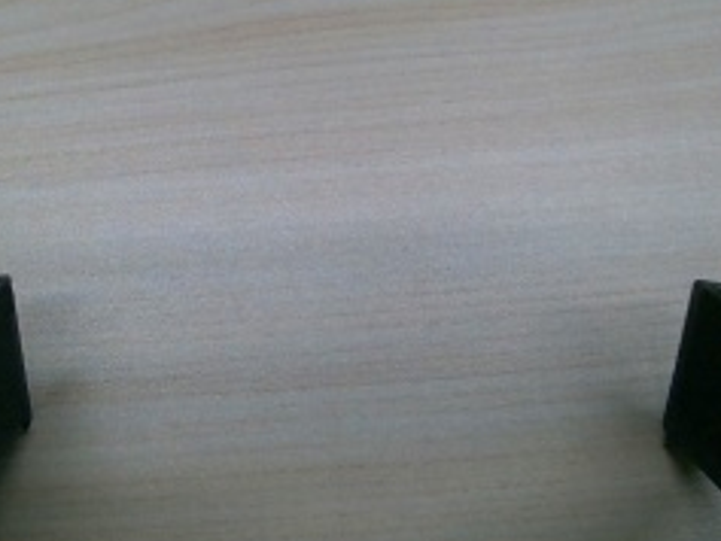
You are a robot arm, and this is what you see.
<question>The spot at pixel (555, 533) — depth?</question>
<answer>3.7 in.</answer>
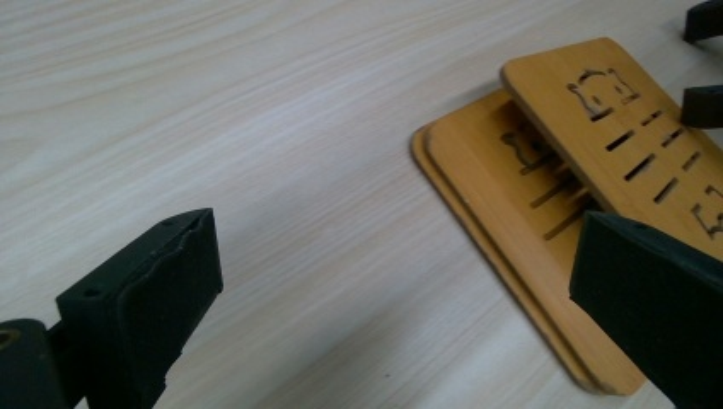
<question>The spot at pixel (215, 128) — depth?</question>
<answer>6.4 in.</answer>
